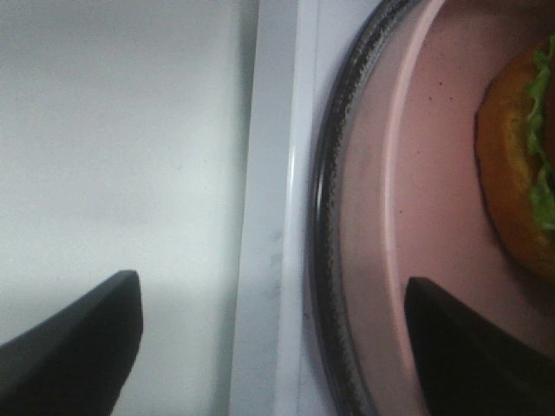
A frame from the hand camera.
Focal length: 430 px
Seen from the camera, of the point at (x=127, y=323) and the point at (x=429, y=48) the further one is the point at (x=429, y=48).
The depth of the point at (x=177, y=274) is 15.6 cm.
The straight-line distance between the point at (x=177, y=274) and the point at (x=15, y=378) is 9.1 cm.
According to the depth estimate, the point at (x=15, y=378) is 6.5 cm from the camera.
